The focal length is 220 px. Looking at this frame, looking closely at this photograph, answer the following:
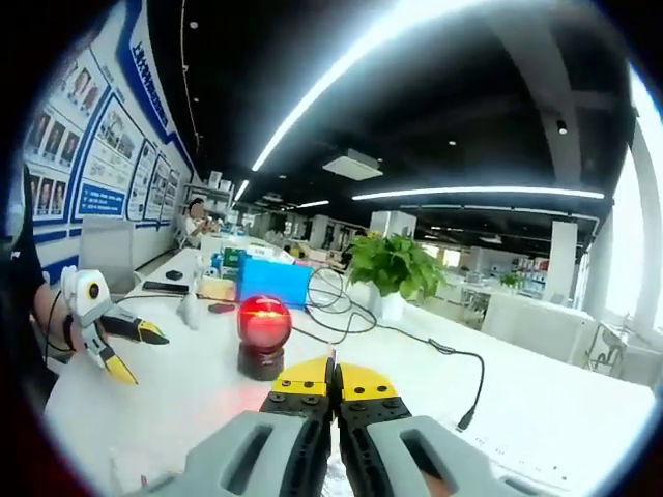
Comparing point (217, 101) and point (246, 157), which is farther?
point (246, 157)

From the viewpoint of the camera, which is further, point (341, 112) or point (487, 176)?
point (487, 176)

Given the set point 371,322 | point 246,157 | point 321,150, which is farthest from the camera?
point 246,157

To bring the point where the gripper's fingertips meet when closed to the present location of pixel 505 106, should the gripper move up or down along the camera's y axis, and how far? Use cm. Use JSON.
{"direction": "up", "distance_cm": 159.0}

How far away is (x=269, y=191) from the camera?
5487 mm

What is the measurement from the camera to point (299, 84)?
1991 mm

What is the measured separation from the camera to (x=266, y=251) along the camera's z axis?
0.596 metres

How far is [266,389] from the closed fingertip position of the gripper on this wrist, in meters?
0.251

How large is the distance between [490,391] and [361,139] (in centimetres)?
348.2

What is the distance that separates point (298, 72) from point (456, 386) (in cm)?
283.0

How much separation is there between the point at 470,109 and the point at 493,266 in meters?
3.923

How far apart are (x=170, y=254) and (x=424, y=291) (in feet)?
17.365

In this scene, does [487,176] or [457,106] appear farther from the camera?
[487,176]

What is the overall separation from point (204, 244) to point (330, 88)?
2.514 m

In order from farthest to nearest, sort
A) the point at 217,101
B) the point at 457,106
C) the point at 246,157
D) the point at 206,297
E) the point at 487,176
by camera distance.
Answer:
the point at 246,157, the point at 487,176, the point at 217,101, the point at 457,106, the point at 206,297

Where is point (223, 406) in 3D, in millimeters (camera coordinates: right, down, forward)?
(-163, 203, 209)

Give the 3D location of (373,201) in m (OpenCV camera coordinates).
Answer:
(0.689, -1.289, 5.086)

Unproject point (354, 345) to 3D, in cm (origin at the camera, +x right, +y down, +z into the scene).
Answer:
(2.6, 22.5, 52.0)

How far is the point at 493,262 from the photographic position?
4.401m

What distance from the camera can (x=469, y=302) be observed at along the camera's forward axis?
11.176ft

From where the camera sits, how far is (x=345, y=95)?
2117 millimetres

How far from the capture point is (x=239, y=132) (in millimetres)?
3325

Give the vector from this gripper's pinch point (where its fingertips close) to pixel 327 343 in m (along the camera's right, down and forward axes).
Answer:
(-0.051, 0.156, 0.373)

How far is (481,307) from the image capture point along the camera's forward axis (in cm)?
320.0

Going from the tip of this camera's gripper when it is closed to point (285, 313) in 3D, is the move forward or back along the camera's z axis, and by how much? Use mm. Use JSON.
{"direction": "forward", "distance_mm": 192}

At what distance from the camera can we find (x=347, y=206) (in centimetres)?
523.4

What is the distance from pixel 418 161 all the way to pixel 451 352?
11.198 ft
